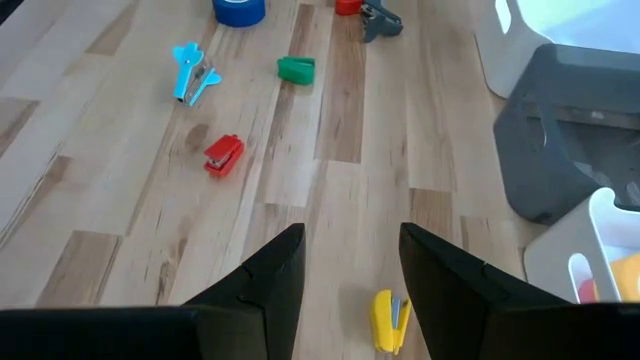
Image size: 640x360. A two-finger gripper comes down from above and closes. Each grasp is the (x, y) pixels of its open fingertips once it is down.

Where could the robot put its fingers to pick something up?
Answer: [[169, 77], [221, 77]]

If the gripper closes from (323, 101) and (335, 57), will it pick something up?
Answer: No

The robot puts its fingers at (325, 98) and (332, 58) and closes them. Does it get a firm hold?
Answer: No

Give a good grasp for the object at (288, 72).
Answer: [[291, 54], [298, 95]]

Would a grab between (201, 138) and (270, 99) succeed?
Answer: No

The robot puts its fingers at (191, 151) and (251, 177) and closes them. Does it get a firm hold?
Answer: Yes

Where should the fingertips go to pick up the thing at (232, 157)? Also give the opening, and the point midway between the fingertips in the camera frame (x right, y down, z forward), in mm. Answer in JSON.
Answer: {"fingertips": [[200, 146], [252, 168]], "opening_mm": 52, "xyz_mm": [-88, -20, 284]}

